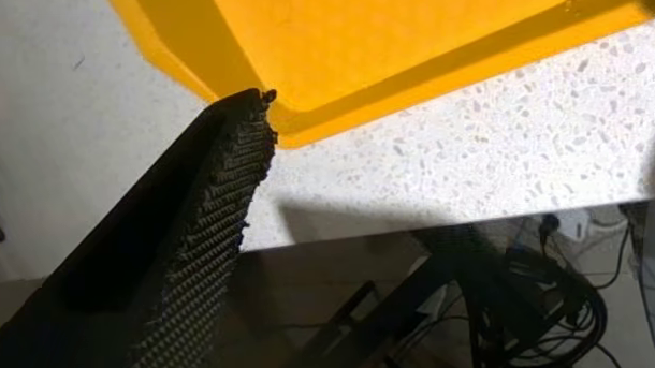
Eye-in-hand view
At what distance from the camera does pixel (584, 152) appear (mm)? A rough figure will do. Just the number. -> 227
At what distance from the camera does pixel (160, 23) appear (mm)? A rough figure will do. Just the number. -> 330
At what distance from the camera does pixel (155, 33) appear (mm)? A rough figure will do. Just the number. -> 332
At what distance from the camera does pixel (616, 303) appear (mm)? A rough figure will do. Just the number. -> 1428
